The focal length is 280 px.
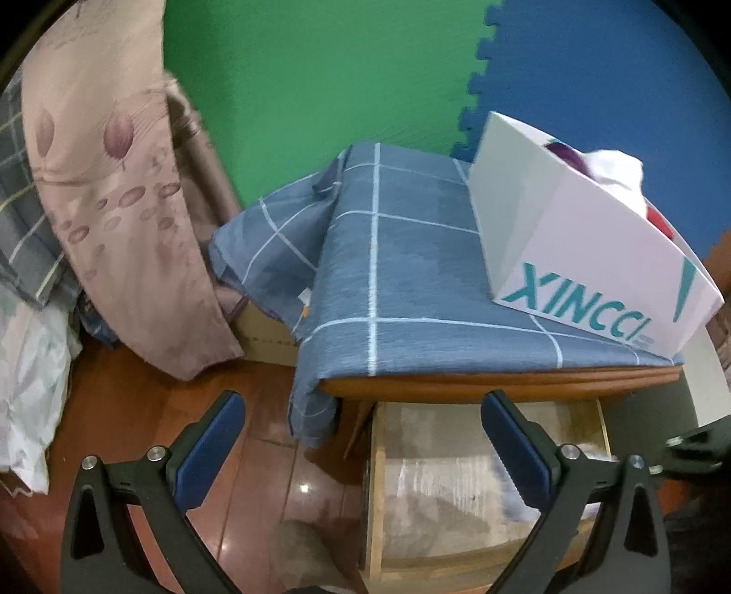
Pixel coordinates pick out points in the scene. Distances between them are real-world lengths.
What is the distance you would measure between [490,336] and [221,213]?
0.57 m

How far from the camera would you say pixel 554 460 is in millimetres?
60

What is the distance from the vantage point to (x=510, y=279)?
0.18m

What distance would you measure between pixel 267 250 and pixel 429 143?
0.36 m

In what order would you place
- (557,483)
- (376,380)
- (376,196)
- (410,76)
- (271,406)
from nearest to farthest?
(557,483), (376,380), (376,196), (410,76), (271,406)

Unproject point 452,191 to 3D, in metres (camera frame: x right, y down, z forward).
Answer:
(0.109, -0.133, 0.326)

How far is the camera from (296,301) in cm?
47.8

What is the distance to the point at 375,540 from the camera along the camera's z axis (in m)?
0.20

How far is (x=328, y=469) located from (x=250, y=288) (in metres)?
0.41

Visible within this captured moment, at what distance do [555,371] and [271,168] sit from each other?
588 millimetres

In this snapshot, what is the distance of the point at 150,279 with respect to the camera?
0.41m

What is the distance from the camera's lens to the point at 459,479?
30.4cm

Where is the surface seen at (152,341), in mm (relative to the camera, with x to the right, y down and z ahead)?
(-442, 87, 459)

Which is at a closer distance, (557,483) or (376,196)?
(557,483)

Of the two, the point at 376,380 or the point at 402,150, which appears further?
the point at 402,150

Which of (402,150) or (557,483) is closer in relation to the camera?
(557,483)

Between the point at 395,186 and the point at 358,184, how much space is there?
43mm

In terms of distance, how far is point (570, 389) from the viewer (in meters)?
0.17

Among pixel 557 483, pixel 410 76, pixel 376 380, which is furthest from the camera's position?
pixel 410 76

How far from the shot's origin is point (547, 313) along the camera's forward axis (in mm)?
192

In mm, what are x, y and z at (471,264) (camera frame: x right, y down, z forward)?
(90, -29, 228)

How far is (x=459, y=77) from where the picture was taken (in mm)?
370

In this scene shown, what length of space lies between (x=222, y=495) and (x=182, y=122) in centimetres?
79.0
